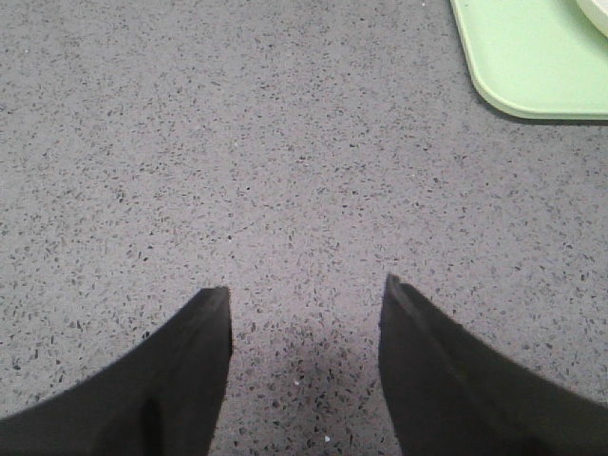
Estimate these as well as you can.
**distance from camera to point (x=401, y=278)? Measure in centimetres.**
~23.4 centimetres

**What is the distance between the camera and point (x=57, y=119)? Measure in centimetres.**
~28.2 centimetres

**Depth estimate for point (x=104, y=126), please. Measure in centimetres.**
~28.0 centimetres

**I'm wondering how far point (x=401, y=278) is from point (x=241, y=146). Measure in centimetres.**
~11.9 centimetres

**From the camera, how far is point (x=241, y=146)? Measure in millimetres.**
~275 millimetres

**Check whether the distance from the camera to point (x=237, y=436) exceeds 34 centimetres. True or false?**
false

